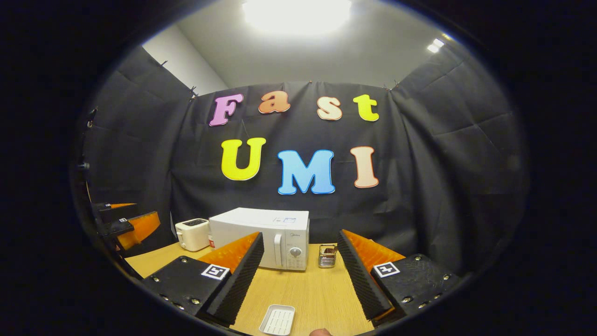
distance from camera to the closed microwave at pixel (268, 220)?
Answer: ~58.1 cm
what depth is pixel (350, 174) at
Answer: ~90.3 cm
Estimate the distance from the camera to pixel (292, 255).
Answer: ~47.5 cm
Range to pixel (338, 101)?
Answer: ~102.7 cm
Checking: how far is pixel (329, 213) from my camera right now?
Answer: ~86.3 cm
What's the camera depth reading for pixel (364, 176)?
Answer: ~89.4 cm
Depth to pixel (312, 186), please.
Answer: ~90.0 cm
